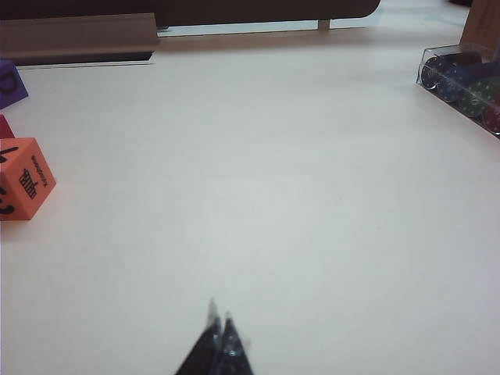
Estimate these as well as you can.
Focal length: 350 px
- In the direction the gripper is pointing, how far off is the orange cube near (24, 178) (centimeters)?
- 18.9 centimeters.
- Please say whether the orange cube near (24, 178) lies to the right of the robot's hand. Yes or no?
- No.
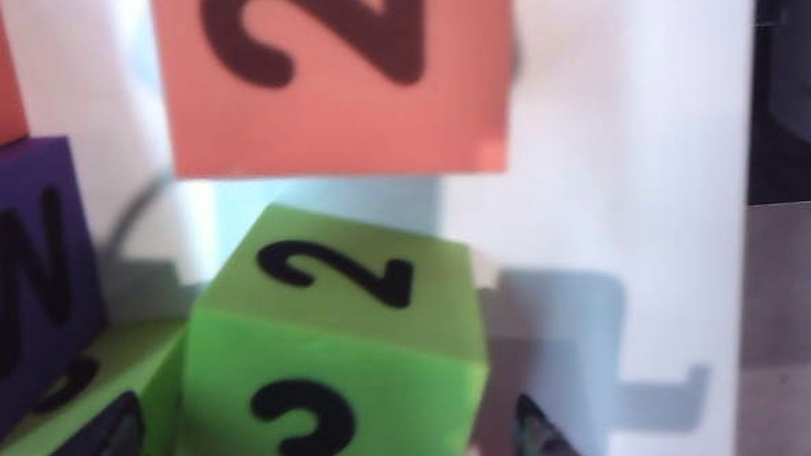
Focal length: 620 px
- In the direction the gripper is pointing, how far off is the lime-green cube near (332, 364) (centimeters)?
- 0.9 centimeters.
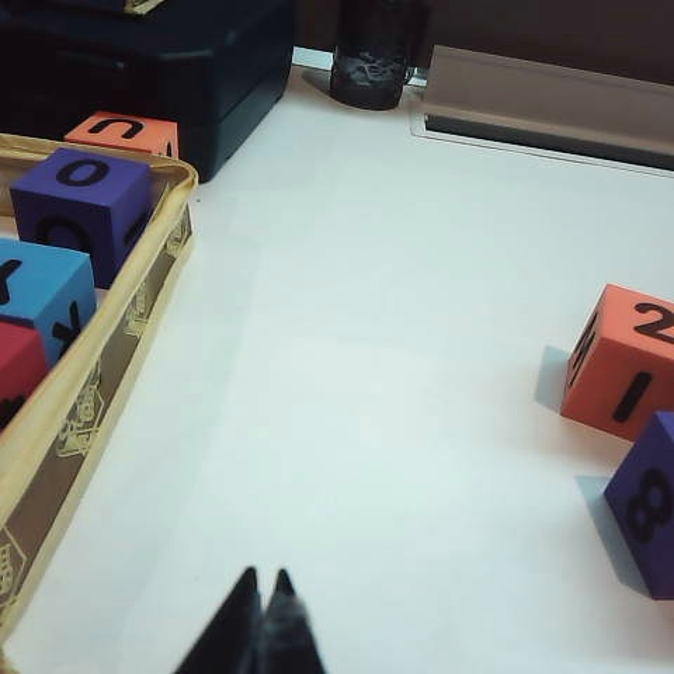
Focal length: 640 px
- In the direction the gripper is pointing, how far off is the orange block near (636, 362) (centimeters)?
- 17.8 centimeters.
